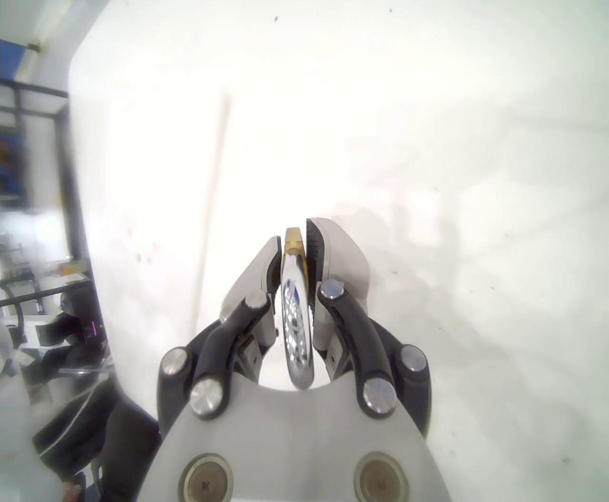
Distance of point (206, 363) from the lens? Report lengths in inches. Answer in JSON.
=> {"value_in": 2.5}
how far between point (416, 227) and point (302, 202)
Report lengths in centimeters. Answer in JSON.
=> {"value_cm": 7.0}
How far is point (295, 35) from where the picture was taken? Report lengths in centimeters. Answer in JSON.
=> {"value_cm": 13.7}
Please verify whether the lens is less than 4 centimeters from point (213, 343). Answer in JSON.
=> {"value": false}
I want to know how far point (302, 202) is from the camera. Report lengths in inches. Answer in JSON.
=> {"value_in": 6.0}
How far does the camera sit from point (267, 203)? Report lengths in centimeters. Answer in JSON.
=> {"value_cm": 16.7}
